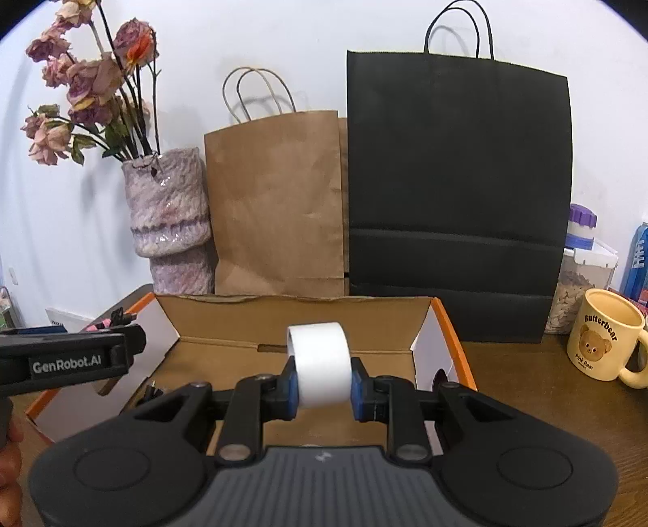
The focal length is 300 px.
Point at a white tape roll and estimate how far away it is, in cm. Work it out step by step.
Pixel: (318, 346)
Endpoints: (314, 324), (327, 404)
Apparent span = sqrt((327 - 314)**2 + (404 - 324)**2) = 81 px
Real span ~ 3.7 cm
Depth = focal length * real span / apparent span = 300 * 3.7 / 81 = 13.7 cm
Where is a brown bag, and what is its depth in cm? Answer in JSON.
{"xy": [273, 171], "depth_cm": 36.2}
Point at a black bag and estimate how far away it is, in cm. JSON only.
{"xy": [460, 147], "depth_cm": 25.7}
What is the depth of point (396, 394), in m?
0.087
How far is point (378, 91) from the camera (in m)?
0.254
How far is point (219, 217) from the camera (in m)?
0.421
